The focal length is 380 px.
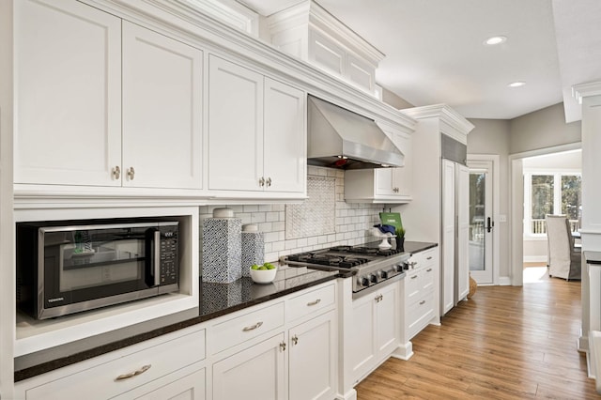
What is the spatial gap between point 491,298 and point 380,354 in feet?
10.8

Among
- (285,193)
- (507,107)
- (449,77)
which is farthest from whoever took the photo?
(507,107)

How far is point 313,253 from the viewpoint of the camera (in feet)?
11.0

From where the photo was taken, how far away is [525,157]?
639 cm

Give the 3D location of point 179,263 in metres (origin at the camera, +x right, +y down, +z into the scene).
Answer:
(-0.61, 0.32, 1.91)

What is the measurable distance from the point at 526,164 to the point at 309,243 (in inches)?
303

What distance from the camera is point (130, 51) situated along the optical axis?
5.30ft

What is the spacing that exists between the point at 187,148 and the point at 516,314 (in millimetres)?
4752

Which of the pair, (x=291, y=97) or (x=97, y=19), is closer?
(x=97, y=19)

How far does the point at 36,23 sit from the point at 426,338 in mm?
4038

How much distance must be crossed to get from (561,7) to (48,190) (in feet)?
9.51

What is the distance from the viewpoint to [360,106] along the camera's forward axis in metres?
3.40

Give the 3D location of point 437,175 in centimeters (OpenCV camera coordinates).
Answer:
(158, -29, 440)

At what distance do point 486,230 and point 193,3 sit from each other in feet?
19.3

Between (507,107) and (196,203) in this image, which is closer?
(196,203)

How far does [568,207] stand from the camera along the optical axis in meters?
8.76

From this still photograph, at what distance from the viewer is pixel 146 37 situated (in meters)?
1.68

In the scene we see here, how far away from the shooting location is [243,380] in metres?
1.89

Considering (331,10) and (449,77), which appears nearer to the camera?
(331,10)

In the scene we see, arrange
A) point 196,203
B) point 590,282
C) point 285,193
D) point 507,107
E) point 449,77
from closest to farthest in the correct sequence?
point 196,203, point 285,193, point 590,282, point 449,77, point 507,107

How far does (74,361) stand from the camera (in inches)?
49.2

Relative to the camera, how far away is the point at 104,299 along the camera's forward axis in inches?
61.4

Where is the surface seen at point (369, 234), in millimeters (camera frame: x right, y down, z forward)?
(799, 397, 4410)
